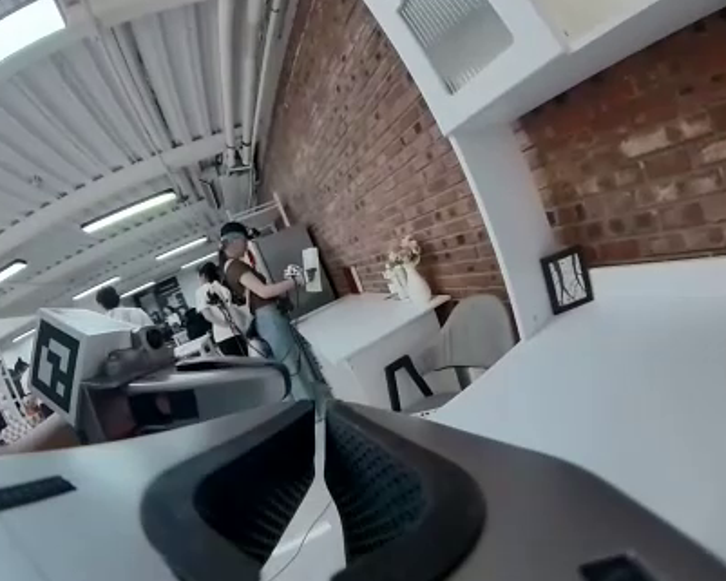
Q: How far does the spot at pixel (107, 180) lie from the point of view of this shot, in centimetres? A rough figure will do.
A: 212 cm
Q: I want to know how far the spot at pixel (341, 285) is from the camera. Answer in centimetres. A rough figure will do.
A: 248 cm
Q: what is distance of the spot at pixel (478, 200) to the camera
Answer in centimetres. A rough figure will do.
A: 56 cm
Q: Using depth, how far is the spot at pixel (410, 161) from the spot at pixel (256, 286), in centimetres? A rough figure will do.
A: 129 cm
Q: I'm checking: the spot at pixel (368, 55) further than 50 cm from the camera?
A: Yes
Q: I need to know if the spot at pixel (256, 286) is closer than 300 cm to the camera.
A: Yes
